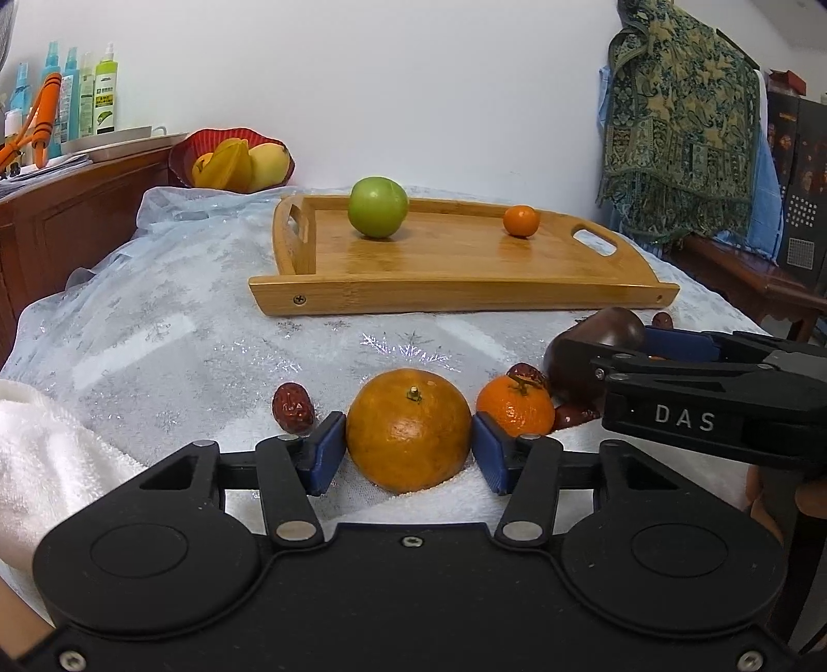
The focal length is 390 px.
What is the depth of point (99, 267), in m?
0.325
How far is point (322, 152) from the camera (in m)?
0.717
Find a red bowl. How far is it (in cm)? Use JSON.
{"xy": [202, 141], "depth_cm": 56.3}
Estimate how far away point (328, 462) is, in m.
0.113
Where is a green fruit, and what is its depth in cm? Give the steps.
Location: (377, 206)
Edge pixels: (349, 200), (406, 214)
Apparent size = √((406 - 349)² + (214 - 200)²) = 59 px
Physical size ≈ 5.6 cm
Distance from the camera = focal length · physical size / apparent size = 390 · 5.6 / 59 = 37.0 cm
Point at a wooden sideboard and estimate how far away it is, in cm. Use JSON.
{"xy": [104, 194], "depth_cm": 35.2}
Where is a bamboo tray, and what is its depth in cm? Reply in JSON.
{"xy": [452, 257], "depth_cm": 35.3}
